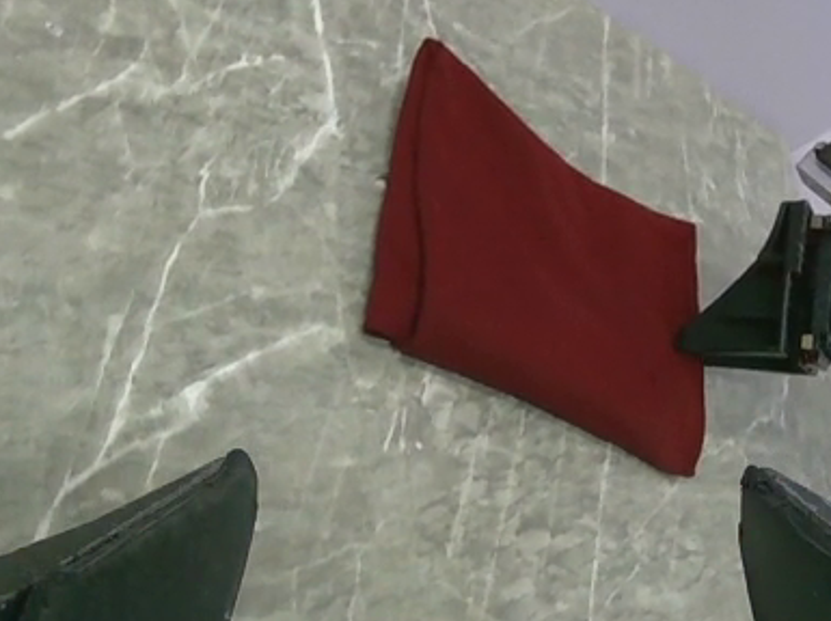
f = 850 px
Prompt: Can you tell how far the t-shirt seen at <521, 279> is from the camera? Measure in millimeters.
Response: Around 536 mm.

